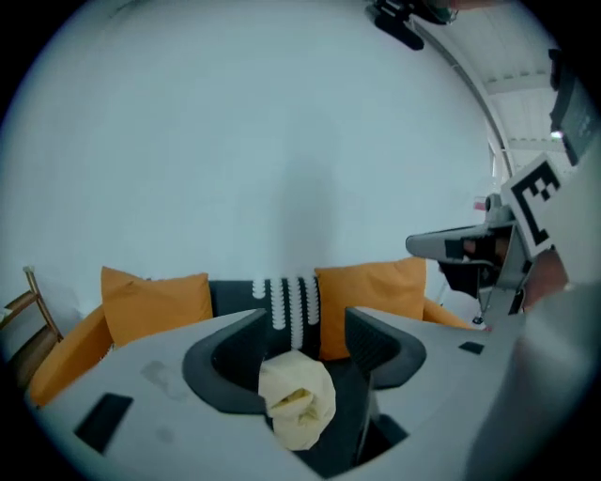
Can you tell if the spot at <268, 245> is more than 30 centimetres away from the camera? Yes.
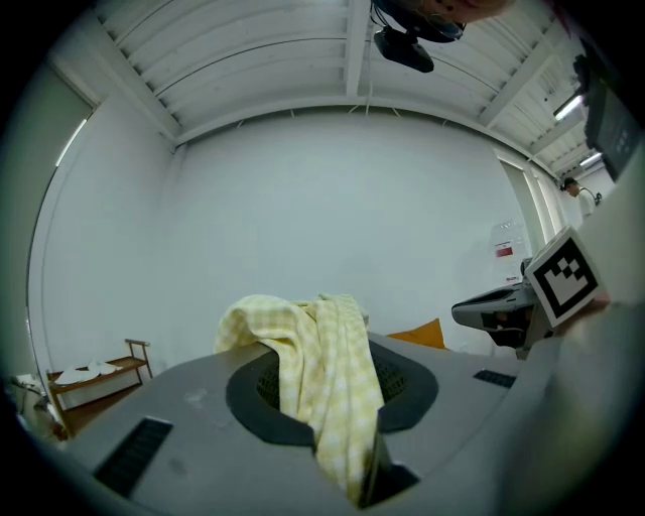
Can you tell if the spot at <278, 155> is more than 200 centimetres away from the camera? No.
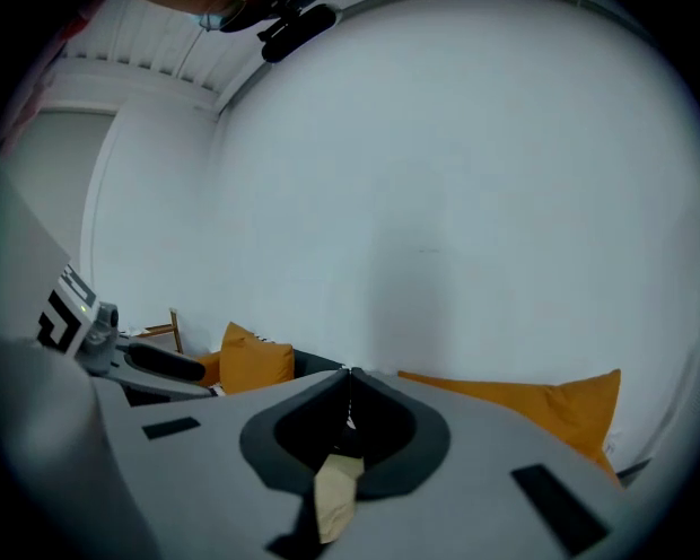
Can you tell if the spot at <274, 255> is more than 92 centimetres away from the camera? No.
